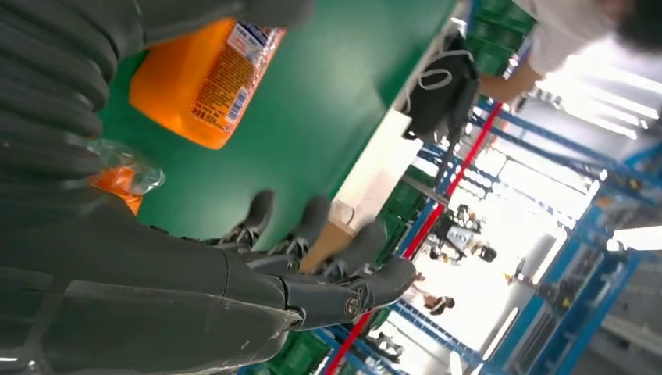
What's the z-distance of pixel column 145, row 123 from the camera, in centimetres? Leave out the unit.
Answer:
29.2
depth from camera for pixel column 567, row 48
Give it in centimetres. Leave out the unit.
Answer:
92.4
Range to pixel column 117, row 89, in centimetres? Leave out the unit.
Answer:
25.7
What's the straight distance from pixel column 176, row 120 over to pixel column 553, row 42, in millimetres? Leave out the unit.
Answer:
1075
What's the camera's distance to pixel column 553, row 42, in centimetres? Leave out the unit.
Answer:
93.4
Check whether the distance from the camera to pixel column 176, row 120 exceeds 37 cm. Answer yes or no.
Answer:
No.
